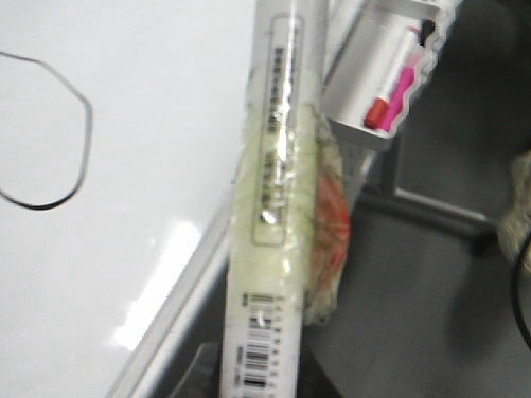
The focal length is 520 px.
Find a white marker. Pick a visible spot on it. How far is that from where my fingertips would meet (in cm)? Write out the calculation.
Where the fingertips would meet: pixel (253, 381), depth ≈ 11.6 cm
White marker: pixel (273, 201), depth ≈ 9.1 cm
Forward = object depth - fingertip depth = 9.1 - 11.6 = -2.5 cm
Right of the fingertips ≈ 0.4 cm
Down from the fingertips ≈ -3.8 cm
Total distance = √(forward² + right² + down²) = √((-2.5)² + 0.4² + (-3.8)²) = 4.6 cm
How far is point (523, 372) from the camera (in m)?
1.086
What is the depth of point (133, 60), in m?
0.307
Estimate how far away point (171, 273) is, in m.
0.293
